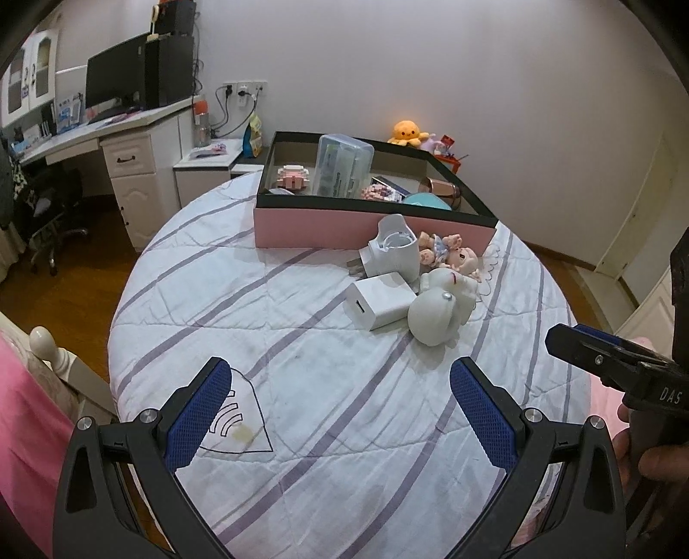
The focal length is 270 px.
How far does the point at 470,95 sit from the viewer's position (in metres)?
1.077

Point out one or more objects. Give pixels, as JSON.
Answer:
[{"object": "white door", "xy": [640, 207]}, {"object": "dark monitor", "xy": [113, 81]}, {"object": "white desk", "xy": [129, 125]}]

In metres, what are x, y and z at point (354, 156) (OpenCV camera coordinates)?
(0.018, -0.135, 0.261)

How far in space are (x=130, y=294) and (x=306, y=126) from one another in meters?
1.370

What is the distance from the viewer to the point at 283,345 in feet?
0.616

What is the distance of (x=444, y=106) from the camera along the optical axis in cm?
115.1

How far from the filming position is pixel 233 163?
1.077m

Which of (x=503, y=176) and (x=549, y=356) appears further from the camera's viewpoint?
(x=503, y=176)

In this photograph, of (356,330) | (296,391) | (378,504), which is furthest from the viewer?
(356,330)

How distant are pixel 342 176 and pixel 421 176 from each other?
0.242 m

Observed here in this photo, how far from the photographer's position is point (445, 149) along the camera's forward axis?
1.268 m

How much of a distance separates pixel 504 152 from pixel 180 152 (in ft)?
6.159

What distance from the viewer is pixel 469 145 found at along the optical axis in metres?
1.304

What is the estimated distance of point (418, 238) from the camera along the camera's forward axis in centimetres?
25.9

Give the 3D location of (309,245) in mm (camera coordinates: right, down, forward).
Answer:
(-29, -38, 270)

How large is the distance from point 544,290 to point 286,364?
0.347 metres

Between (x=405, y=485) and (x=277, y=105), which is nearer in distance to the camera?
(x=405, y=485)

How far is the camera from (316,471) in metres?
0.129
